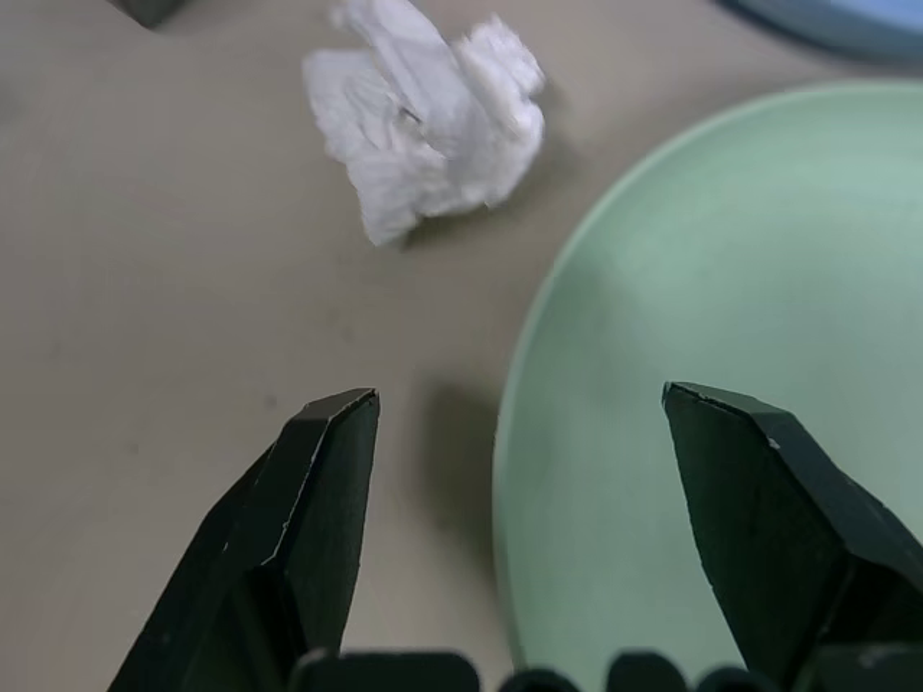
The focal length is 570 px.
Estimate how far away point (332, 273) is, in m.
0.138
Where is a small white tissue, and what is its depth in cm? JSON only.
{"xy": [434, 123], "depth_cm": 11.7}
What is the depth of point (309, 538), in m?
0.067
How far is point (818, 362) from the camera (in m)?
0.136
